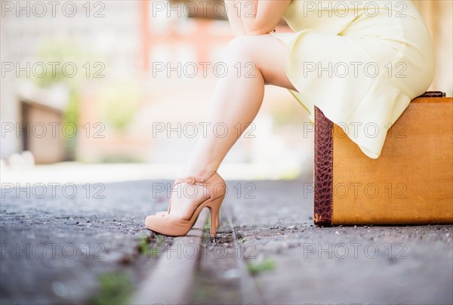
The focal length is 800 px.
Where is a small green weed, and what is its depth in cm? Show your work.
Pixel: (260, 266)
Edge pixels: (248, 268), (275, 263)
Size in the image = √((275 - 248)² + (268 - 263)²) = 27 px
Physical size ≈ 6.5 cm
Depth = focal length × physical size / size in the image = 800 × 6.5 / 27 = 192.6 cm
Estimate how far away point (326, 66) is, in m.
2.347
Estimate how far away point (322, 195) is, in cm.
244.1
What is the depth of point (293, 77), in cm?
236.6
